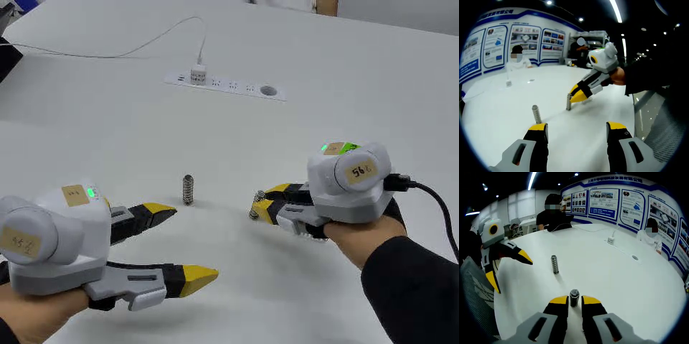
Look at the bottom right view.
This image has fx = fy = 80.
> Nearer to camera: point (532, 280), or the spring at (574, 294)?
the spring at (574, 294)
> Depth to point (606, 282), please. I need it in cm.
roughly 19.1 cm
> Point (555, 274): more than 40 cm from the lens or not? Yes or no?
no
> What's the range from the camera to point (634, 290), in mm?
roughly 162 mm
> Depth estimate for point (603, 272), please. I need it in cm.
roughly 22.4 cm
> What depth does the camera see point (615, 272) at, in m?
roughly 0.224 m
